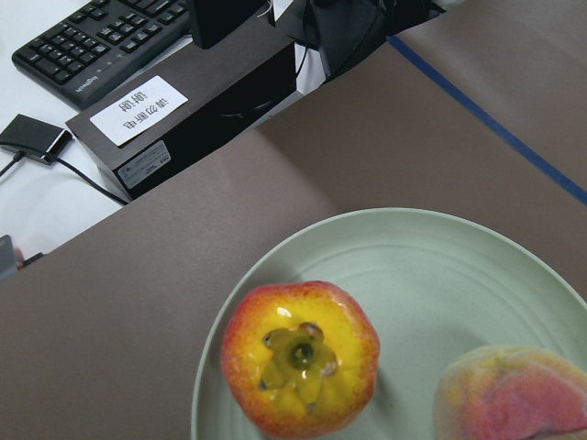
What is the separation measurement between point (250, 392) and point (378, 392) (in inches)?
3.34

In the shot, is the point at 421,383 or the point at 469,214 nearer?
the point at 421,383

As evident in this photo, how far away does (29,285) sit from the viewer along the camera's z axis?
0.929 ft

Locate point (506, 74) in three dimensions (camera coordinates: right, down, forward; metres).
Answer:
(0.182, -0.123, 0.362)

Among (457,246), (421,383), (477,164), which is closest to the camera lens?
(421,383)

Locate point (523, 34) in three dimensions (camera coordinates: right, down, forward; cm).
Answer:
(21.0, -16.9, 38.5)

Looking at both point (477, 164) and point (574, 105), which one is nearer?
point (477, 164)

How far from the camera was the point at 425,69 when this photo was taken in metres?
0.37

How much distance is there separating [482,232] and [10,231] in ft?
1.41

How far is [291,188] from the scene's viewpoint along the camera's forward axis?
1.028ft

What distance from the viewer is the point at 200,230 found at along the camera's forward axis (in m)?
0.30

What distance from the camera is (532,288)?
0.25 m

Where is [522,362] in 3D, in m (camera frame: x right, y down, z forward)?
(0.099, 0.062, 0.183)

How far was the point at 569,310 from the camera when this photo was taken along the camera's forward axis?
238mm

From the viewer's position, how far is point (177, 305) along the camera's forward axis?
0.27 metres

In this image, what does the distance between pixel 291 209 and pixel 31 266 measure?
0.601 feet

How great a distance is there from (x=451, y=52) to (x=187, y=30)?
1.114 feet

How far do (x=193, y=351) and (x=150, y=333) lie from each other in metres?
0.03

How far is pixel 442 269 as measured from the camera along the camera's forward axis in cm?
26.9

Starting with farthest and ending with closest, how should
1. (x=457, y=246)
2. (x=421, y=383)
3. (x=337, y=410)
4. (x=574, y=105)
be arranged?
(x=574, y=105), (x=457, y=246), (x=421, y=383), (x=337, y=410)

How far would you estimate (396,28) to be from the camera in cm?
47.7

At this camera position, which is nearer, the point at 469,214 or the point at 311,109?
the point at 469,214

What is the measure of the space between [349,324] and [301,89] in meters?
0.36
